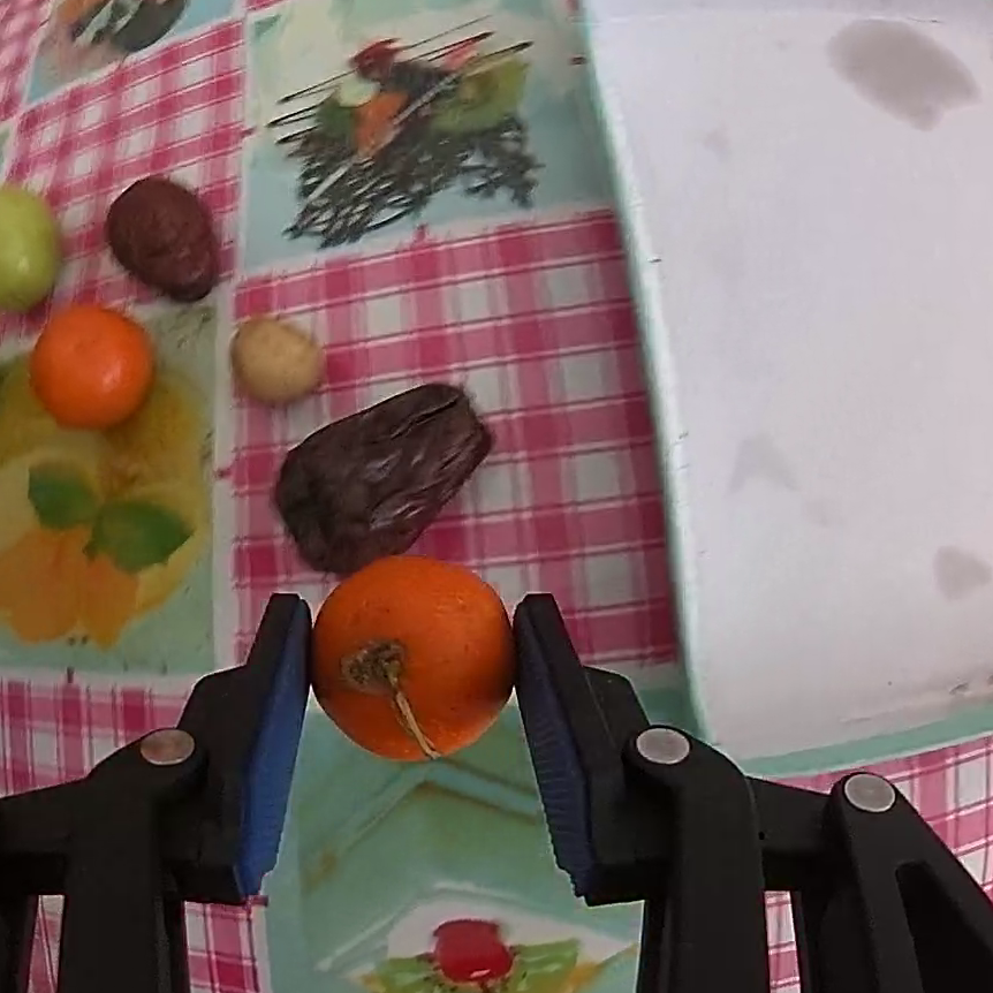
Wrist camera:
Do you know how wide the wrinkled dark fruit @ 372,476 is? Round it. About 3 centimetres
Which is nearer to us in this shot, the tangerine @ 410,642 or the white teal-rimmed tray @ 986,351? The tangerine
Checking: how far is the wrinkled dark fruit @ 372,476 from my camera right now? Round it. About 16 centimetres
